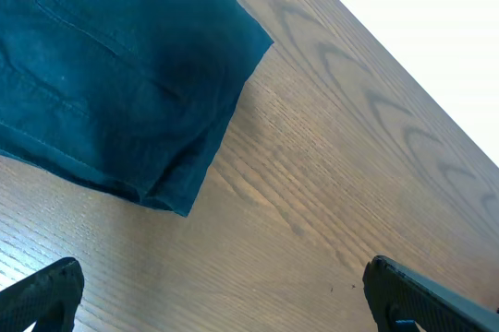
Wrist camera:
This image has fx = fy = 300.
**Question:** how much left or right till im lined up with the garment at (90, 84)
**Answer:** About 11.3cm left.

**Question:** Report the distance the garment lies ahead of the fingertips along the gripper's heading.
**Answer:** 18.3cm from the fingertips.

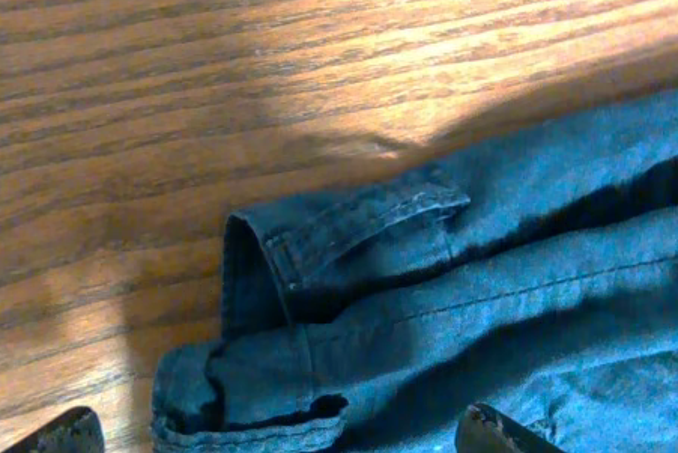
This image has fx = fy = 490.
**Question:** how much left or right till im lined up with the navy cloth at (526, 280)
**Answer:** About 5.9cm right.

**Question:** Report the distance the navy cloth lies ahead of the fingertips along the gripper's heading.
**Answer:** 3.1cm from the fingertips.

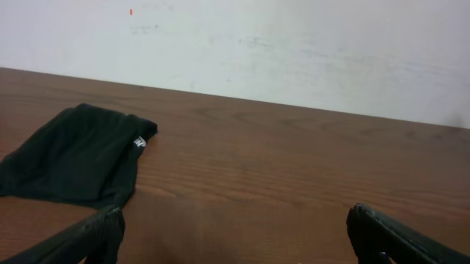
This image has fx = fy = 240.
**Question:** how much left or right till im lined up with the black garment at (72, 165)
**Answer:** About 21.0cm left.

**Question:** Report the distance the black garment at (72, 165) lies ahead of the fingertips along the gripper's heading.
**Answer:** 18.0cm from the fingertips.

